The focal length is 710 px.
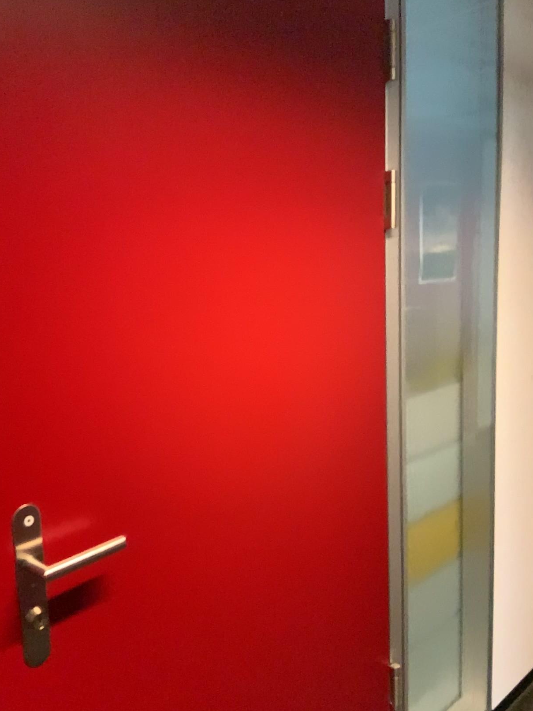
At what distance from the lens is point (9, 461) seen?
37.5 inches

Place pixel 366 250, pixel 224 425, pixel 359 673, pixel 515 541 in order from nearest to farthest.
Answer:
pixel 224 425
pixel 366 250
pixel 359 673
pixel 515 541

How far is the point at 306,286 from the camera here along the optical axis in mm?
1360

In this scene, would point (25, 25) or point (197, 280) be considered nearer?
point (25, 25)

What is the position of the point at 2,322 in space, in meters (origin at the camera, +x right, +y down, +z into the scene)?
(-0.34, -0.04, 0.93)

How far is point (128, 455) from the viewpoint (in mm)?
1098

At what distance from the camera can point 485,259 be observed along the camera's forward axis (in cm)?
194

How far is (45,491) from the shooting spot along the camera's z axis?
1.00m

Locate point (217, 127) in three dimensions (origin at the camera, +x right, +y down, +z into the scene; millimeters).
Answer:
(-81, -375, 1165)

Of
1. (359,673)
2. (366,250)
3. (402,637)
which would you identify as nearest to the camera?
(366,250)

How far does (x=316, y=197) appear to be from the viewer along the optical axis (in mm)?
1358

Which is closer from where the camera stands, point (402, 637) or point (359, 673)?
point (359, 673)

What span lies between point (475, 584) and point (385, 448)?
2.34ft

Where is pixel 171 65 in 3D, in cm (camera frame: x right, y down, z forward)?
(-15, -45, 108)

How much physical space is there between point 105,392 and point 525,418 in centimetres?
151

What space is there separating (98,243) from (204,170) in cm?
24

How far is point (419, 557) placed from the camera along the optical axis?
1.97 meters

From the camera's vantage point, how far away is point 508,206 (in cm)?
208

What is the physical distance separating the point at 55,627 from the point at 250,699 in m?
0.50

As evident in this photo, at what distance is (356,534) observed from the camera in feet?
5.09

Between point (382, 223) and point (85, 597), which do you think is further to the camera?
point (382, 223)

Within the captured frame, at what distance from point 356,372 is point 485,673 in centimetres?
119

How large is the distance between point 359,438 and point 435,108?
0.96 metres
